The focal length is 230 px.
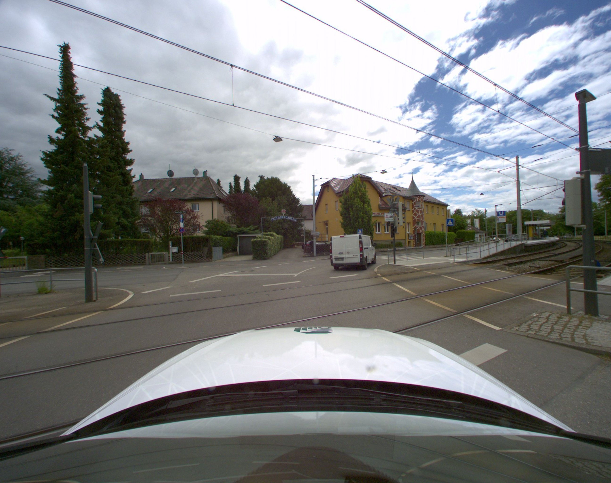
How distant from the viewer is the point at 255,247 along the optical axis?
21719 millimetres

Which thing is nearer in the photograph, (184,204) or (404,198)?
(184,204)

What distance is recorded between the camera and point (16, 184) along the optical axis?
104 feet

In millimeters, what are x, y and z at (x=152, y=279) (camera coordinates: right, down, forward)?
(-7757, 1911, 11299)

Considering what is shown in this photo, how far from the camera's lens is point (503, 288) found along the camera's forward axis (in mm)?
6790

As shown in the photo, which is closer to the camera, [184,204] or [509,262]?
[509,262]

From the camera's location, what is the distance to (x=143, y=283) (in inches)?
391

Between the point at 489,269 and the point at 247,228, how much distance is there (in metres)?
22.8

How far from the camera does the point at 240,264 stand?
61.0 feet

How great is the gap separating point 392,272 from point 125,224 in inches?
841

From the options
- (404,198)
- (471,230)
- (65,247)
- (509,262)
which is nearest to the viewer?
(509,262)

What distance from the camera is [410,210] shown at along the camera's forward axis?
3493 cm

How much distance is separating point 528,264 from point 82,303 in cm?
2058

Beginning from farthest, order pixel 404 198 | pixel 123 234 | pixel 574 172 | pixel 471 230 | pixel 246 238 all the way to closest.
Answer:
pixel 471 230 → pixel 404 198 → pixel 246 238 → pixel 123 234 → pixel 574 172

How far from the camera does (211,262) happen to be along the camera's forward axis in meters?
19.3

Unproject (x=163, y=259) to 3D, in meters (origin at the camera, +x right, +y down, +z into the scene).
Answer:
(-11.84, 1.57, 18.54)

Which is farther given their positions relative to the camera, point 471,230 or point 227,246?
point 471,230

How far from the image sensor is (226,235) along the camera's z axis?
25.4 m

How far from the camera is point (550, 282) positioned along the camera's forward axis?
7.40 metres

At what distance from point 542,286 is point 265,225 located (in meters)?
29.9

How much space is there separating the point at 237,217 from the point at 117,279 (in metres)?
19.8

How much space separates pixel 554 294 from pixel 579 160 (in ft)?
11.3

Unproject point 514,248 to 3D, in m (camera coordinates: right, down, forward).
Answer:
(18.74, 0.76, 20.94)
